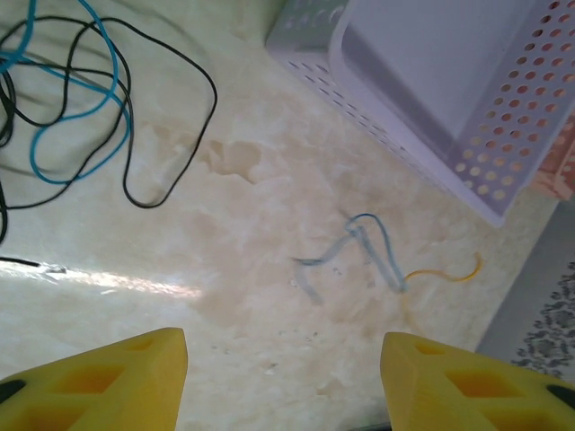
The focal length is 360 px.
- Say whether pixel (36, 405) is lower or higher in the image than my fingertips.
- Pixel (36, 405) is lower in the image.
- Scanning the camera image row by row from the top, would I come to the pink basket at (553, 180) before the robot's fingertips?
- Yes.
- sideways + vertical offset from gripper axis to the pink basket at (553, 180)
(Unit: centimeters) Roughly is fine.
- Go 27 centimeters right and 4 centimeters down.
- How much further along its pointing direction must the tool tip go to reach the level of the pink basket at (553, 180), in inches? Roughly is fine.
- Estimated 10 inches.
